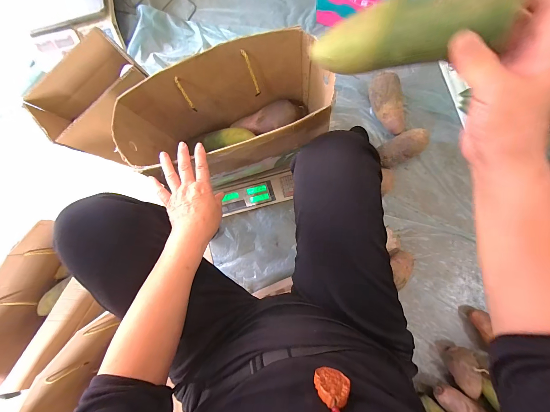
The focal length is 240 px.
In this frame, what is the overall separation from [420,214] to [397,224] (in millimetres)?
68

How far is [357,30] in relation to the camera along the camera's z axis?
247mm

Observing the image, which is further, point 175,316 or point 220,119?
point 220,119

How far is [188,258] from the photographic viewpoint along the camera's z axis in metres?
0.324

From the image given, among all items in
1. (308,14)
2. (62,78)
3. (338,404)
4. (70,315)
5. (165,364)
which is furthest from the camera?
(308,14)

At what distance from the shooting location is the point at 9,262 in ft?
1.714

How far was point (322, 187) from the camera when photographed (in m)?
0.335

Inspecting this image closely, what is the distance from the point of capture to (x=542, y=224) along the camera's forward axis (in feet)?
0.700

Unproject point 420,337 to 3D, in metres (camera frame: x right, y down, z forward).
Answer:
(0.411, 0.370, 0.679)

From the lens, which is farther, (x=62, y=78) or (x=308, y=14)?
(x=308, y=14)

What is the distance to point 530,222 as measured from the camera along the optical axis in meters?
0.216

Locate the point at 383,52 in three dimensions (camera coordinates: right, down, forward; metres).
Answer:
(0.109, -0.154, 0.242)

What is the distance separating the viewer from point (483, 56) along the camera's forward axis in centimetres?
19.2

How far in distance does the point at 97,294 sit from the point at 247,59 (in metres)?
0.455

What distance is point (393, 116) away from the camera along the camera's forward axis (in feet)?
2.212

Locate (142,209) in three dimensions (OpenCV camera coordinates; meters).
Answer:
(-0.204, 0.006, 0.372)

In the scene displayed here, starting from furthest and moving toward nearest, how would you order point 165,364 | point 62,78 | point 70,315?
point 62,78, point 70,315, point 165,364

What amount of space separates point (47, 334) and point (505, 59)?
0.853 metres

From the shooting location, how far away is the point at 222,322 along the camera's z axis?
1.242 ft

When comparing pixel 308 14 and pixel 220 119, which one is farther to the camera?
pixel 308 14

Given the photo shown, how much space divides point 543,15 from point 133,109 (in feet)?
1.842

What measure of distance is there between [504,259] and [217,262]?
0.669m

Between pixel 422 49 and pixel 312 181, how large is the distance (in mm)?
179
